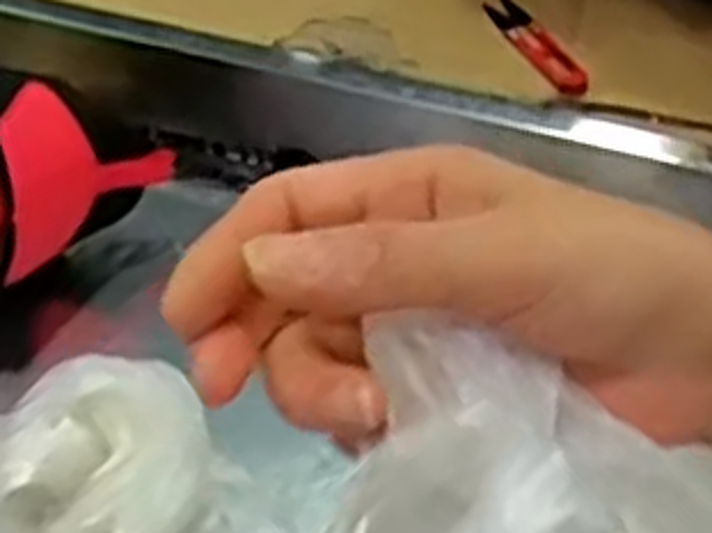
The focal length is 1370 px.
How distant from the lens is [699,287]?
309 mm

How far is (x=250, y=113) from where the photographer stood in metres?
0.826

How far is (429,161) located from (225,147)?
20.83 inches

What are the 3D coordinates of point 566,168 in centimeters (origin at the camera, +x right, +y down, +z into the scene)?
(11.5, -5.4, 74.1)

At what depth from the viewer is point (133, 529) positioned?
1.560ft

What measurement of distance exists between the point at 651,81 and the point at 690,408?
549 millimetres

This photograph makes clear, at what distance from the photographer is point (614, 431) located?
309mm

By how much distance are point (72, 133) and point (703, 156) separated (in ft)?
1.091

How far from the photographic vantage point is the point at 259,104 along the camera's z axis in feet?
2.673

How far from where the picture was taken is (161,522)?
47.7 cm

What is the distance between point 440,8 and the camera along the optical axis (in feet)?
2.941

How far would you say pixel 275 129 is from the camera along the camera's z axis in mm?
820

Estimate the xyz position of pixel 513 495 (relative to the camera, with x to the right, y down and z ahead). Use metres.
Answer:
(0.032, 0.046, 0.275)

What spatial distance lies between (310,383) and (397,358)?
0.021 meters

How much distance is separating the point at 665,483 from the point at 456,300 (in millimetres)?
61

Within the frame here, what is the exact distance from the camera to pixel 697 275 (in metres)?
0.308

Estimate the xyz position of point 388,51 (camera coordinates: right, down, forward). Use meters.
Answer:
(0.021, -0.136, 0.862)
